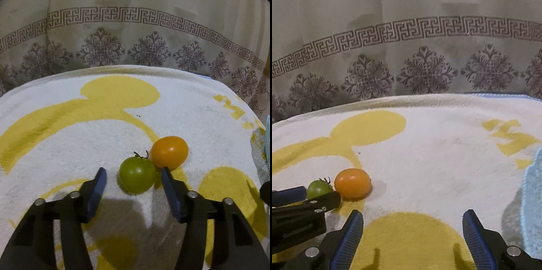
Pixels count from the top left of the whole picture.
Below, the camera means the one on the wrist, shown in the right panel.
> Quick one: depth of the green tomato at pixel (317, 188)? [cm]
20.3 cm
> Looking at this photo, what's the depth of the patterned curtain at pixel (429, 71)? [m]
0.456 m
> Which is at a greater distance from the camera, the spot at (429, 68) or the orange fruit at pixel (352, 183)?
the spot at (429, 68)
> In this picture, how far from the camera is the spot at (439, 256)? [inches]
5.5 in
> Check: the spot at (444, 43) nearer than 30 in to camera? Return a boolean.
true
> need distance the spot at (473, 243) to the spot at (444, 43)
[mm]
430 mm
